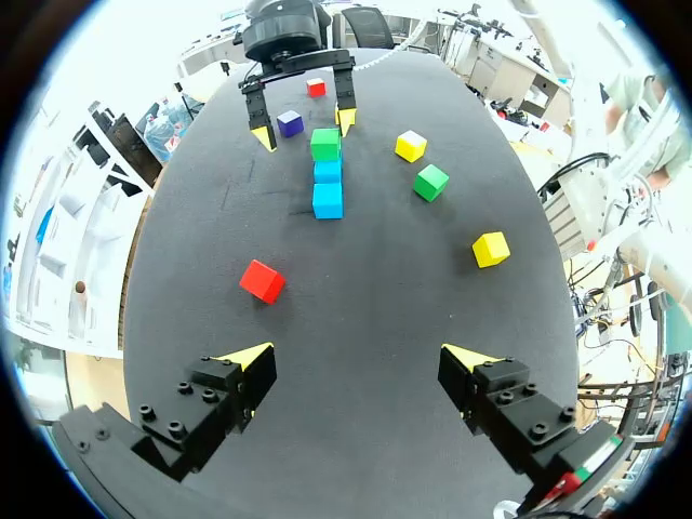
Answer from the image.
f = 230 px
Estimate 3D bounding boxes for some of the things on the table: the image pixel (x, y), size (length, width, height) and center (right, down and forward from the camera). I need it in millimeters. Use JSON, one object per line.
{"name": "red cube", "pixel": [258, 279], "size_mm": [35, 30, 28], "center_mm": [-82, 24, 219]}
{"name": "yellow cube", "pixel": [490, 249], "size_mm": [33, 32, 31], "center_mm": [164, -10, 224]}
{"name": "blue cube", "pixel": [328, 198], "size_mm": [31, 30, 29], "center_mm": [-19, -63, 250]}

